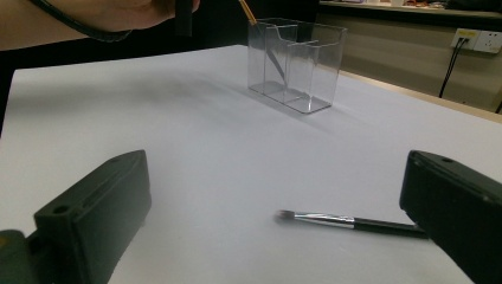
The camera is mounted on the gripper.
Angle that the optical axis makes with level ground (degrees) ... 31
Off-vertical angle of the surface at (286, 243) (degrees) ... 90
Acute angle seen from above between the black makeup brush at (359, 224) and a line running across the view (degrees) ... 10
